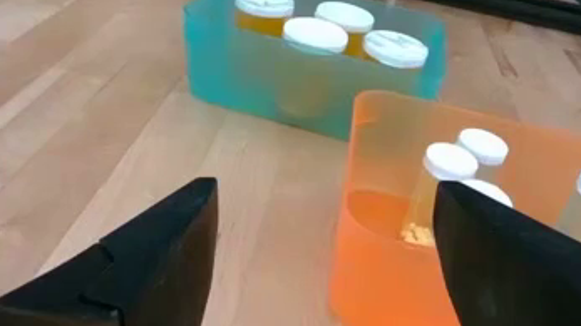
**How much farther forward along the gripper's pointing direction is the teal bin @ (253, 76) than the fingertips?**
26.8 centimeters.

**For alignment with the teal bin @ (253, 76), is a rightward move of the end effector required?**
No

**What translation, sideways and vertical only, points the jaws at the orange bin @ (392, 303)?**
Approximately 3.9 centimeters right and 10.2 centimeters down.

**how far in front of the tool tip is the orange bin @ (392, 303), along the approach**
Around 9.6 centimeters to go.

